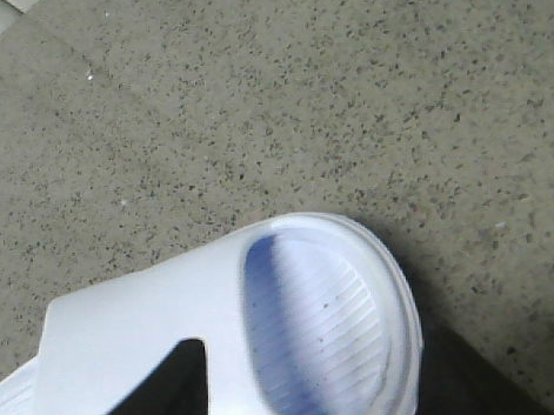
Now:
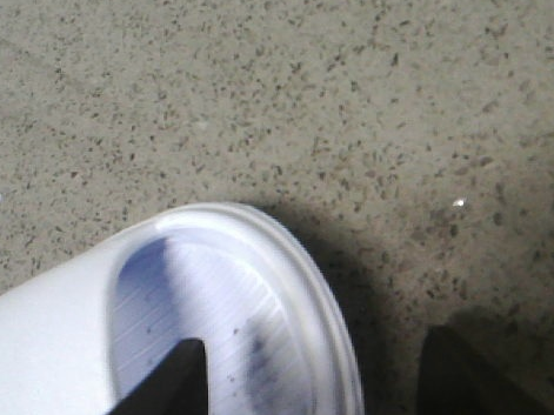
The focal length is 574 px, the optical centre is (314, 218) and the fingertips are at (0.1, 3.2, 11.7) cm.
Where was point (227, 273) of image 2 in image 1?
[323, 262]
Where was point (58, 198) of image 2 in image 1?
[177, 205]
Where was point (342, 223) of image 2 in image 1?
[409, 235]
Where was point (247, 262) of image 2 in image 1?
[340, 254]
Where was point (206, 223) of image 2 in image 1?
[311, 225]
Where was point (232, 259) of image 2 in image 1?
[328, 251]
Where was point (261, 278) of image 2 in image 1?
[351, 265]
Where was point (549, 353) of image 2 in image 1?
out of view
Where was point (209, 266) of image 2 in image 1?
[309, 257]
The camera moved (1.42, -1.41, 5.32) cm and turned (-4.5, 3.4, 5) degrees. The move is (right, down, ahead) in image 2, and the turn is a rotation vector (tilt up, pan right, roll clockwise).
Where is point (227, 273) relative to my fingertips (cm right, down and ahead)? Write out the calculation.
Match in image 1: (323, 262)
Lens distortion: small
With the camera's turn undone = (323, 262) rotated by (4.5, -3.4, -5) degrees = (291, 217)
Disparity in x = 291 - 227 = 64 px
Pixels from centre = 291 - 314 = -23 px
Depth = (focal length · move right - pixels from centre · move ahead) / disparity = (574 · 1.42 - (-23) · 5.32) / 64 = (815.08 - (-122.36)) / 64 = 937.44 / 64 = 14.6 cm
Right of the camera = (x - centre x) · depth / focal length = (227 - 314) · 14.6 / 574 = -2.2 cm
Down from the camera = (y - centre y) · depth / focal length = (273 - 218) · 14.6 / 574 = 1.4 cm
From the fingertips = (right, down, depth) - fingertips = (-2.2, 1.4, 14.6) - (0.1, 3.2, 11.7) = (-2.3, -1.8, 2.9) cm
Between the fingers? no
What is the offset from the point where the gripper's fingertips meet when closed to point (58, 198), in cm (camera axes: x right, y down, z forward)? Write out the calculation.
Match in image 1: (177, 205)
Lens distortion: small
With the camera's turn undone = (177, 205) rotated by (4.5, -3.4, -5) degrees = (137, 173)
Disparity in x = 137 - 58 = 79 px
Pixels from centre = 137 - 314 = -177 px
Depth = (focal length · move right - pixels from centre · move ahead) / disparity = (574 · 1.42 - (-177) · 5.32) / 79 = (815.08 - (-941.64)) / 79 = 1756.72 / 79 = 22.2 cm
Right of the camera = (x - centre x) · depth / focal length = (58 - 314) · 22.2 / 574 = -9.9 cm
Down from the camera = (y - centre y) · depth / focal length = (198 - 218) · 22.2 / 574 = -0.8 cm
From the fingertips = (right, down, depth) - fingertips = (-9.9, -0.8, 22.2) - (0.1, 3.2, 11.7) = (-10.0, -4.0, 10.5) cm
Between the fingers? no
